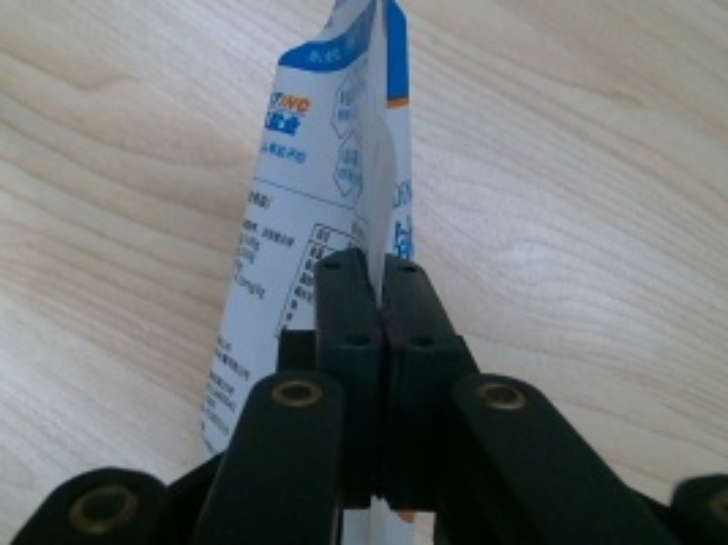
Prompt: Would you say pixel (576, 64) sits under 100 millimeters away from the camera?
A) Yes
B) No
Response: B) No

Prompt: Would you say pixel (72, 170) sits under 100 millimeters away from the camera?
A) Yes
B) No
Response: B) No

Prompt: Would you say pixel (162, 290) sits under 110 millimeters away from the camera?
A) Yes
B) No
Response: B) No

